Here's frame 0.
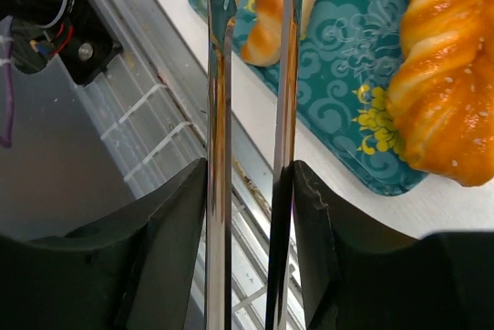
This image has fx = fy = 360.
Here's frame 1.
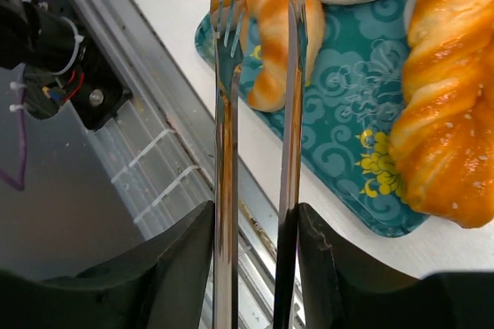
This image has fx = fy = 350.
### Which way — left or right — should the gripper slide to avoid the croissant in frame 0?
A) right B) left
B) left

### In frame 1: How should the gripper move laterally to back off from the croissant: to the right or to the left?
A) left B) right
A) left

